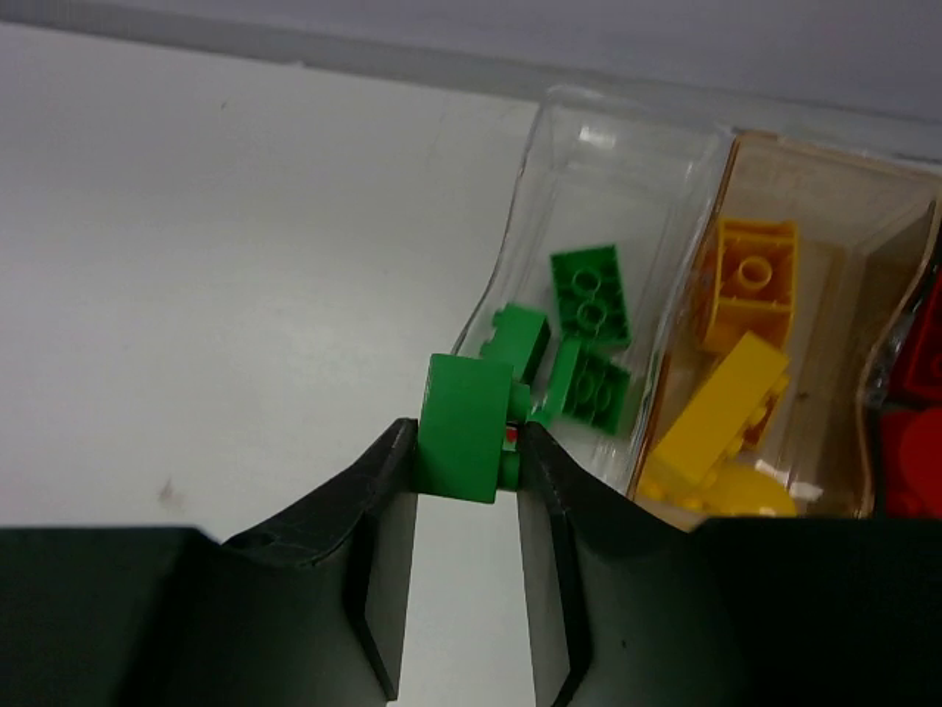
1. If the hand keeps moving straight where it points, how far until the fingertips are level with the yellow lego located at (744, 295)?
~9.8 centimetres
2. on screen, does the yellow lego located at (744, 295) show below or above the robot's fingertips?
above
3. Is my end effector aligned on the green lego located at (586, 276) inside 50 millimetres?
no
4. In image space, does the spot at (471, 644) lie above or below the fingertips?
below
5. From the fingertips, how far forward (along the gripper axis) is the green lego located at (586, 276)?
~12.5 centimetres
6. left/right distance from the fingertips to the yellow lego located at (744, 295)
right 11.8 centimetres
